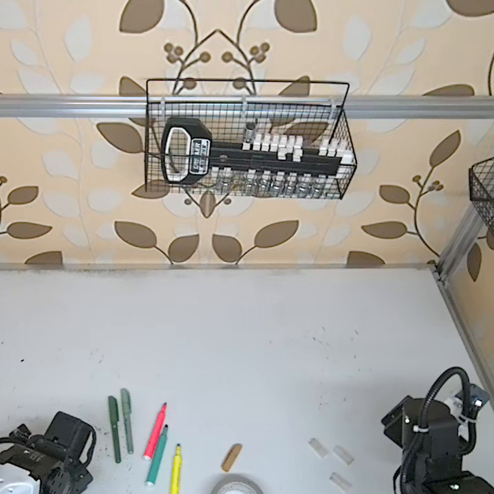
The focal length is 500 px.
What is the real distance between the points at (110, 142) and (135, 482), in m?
0.66
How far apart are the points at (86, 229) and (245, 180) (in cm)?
45.0
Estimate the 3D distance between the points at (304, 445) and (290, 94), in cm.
65.2
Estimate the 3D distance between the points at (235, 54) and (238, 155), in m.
0.19
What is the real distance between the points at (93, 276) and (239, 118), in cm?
50.5
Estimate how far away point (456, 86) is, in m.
0.92
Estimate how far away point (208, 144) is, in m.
0.83
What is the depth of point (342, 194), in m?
0.90
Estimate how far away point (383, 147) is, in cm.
101.6
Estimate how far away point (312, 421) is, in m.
0.94
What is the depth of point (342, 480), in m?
0.89
